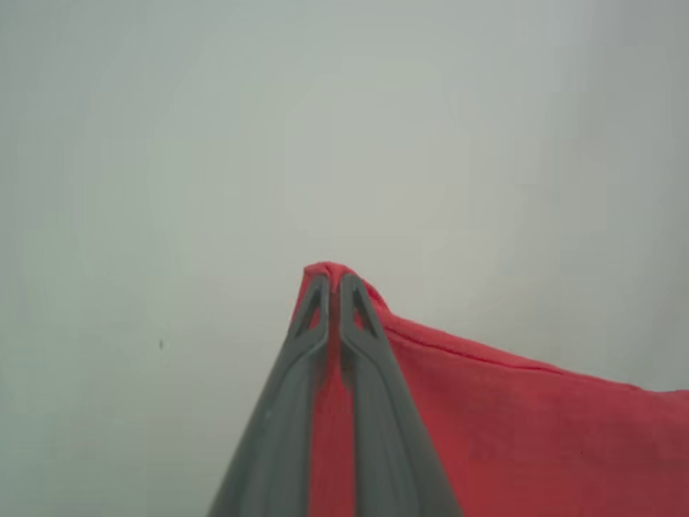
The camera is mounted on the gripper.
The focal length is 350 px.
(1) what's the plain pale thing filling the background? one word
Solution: Wall
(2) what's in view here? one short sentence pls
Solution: A piece of red fabric at the gripper's fingertips, in front of a pale wall.
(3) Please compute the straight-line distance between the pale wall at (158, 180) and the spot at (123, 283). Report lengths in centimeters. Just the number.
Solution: 11.6
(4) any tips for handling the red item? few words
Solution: Grip firmly, avoid snagging or yanking.
